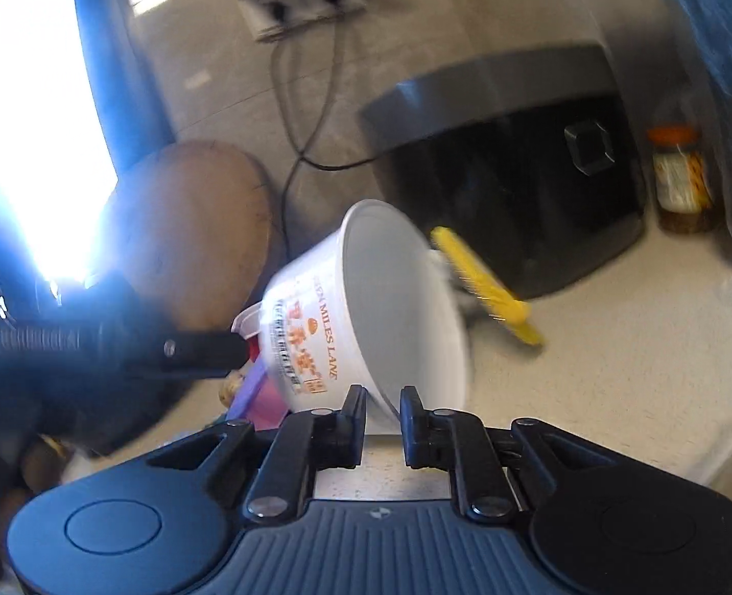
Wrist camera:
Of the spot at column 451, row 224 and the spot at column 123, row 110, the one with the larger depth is the spot at column 123, row 110.
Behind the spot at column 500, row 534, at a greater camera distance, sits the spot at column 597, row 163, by twenty-two centimetres.
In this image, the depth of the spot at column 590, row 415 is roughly eighteen centimetres.
